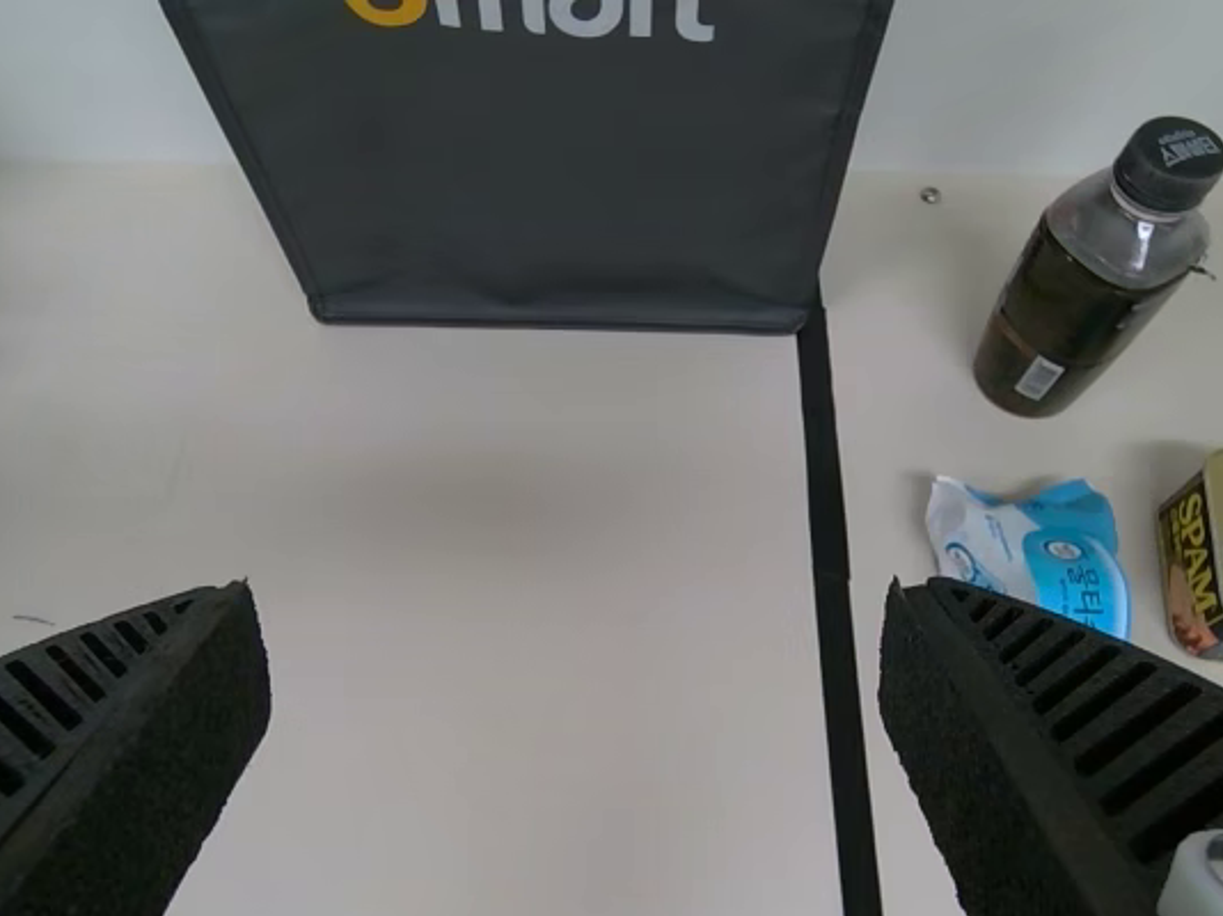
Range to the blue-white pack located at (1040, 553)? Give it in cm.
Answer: 41.1 cm.
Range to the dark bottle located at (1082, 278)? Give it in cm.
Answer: 41.6 cm.
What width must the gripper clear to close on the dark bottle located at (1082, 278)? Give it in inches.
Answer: 2.8 in.
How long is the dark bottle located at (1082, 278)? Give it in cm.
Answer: 16.7 cm.
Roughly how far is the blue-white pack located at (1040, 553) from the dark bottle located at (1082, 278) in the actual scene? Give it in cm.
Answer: 13.0 cm.
